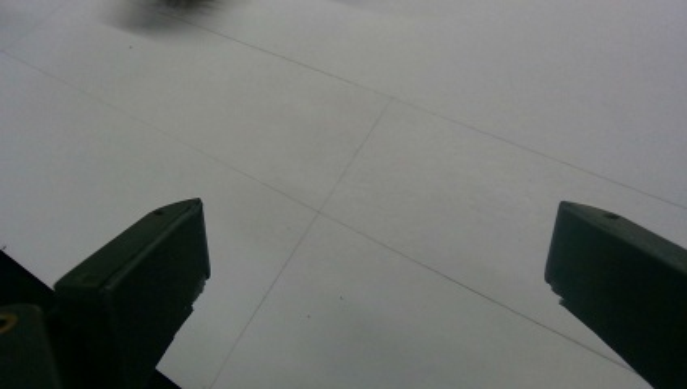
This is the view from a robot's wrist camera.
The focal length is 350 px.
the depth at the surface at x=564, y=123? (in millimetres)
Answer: 213 mm
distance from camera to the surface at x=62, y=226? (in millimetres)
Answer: 210 mm
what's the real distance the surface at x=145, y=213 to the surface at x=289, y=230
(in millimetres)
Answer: 88 mm
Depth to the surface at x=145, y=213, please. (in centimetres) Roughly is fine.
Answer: 21 cm
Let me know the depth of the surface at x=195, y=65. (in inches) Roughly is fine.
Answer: 10 in
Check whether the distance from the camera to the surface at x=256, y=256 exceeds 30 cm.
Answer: nope
